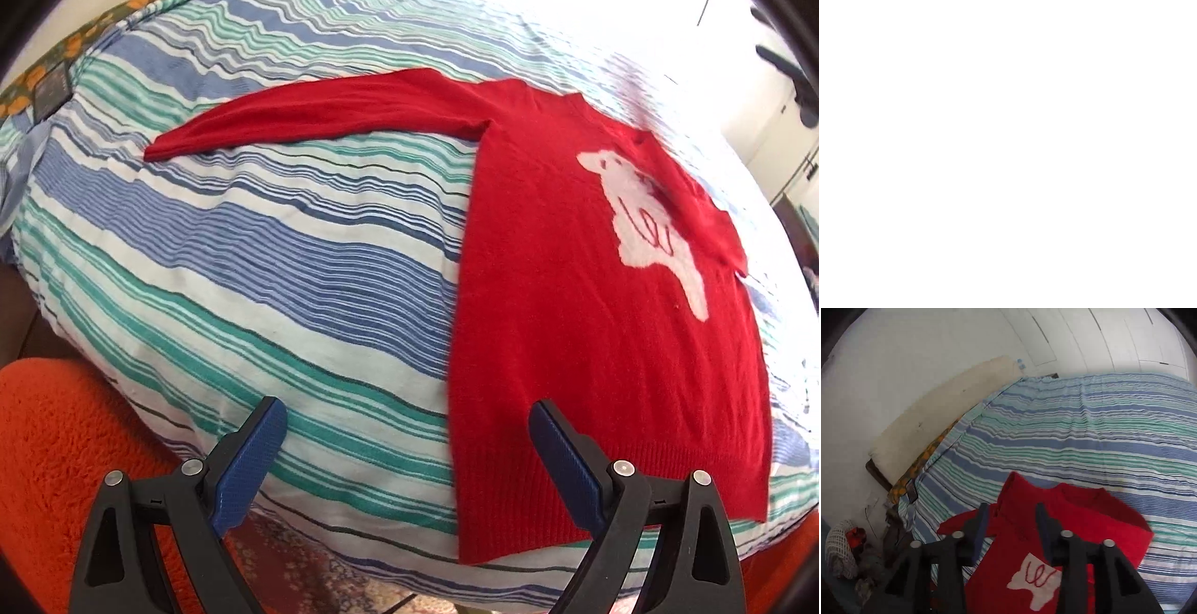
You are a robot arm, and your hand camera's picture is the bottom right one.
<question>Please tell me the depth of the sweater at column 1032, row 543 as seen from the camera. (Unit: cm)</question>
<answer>28.6 cm</answer>
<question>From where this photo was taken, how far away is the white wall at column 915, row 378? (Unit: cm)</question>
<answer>69.0 cm</answer>
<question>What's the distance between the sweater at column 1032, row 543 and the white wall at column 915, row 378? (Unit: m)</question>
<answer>1.140 m</answer>
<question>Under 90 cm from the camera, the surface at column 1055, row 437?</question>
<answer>yep</answer>
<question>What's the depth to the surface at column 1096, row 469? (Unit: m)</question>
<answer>0.335 m</answer>
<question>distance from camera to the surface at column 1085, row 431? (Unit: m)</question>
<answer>0.458 m</answer>
